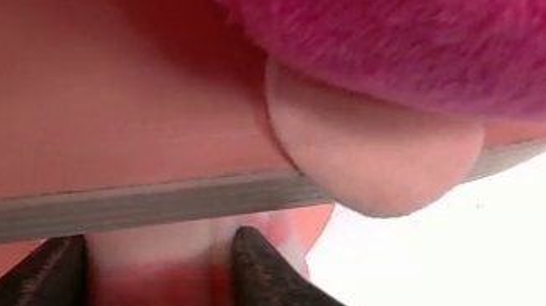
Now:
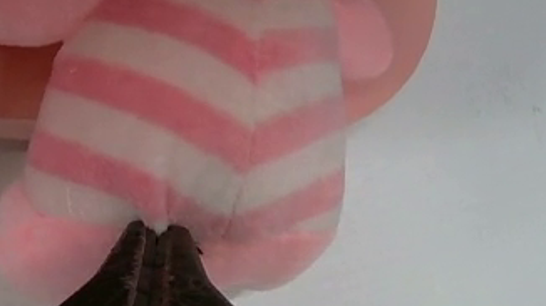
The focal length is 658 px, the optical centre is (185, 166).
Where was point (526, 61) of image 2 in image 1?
hidden
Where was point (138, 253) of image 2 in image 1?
on the gripper
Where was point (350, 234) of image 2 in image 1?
out of view
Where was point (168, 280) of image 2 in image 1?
on the gripper
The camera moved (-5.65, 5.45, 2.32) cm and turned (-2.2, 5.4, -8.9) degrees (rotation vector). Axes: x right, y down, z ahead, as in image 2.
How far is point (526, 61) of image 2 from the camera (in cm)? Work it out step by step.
In image 1: hidden, so can't triangulate
Depth ≈ 31.4 cm
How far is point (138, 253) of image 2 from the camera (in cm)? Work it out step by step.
In image 1: it moves with the camera, so can't triangulate
Depth ≈ 12.1 cm
